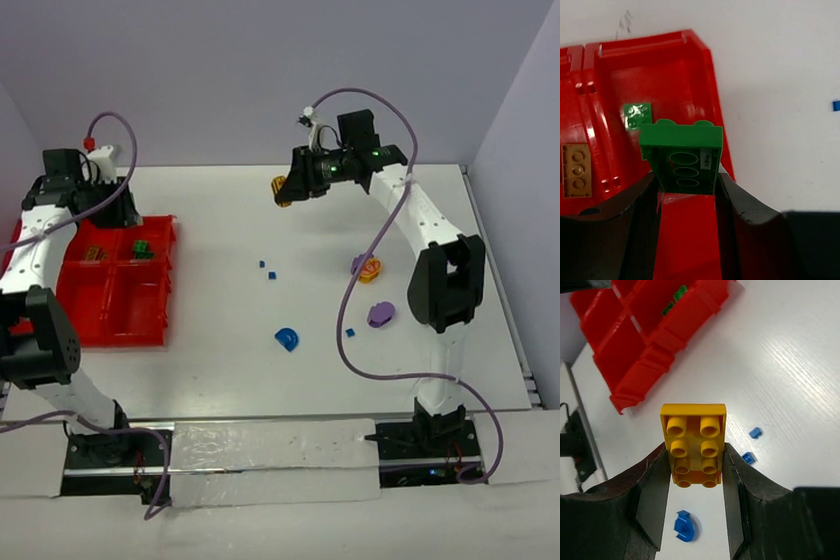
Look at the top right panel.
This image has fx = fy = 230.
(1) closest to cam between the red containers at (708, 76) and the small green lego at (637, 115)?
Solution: the red containers
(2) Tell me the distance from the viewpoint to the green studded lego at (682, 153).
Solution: 10.0 centimeters
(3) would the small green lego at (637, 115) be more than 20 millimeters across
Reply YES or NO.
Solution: YES
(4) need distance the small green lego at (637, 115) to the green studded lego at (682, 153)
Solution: 18.3 centimeters
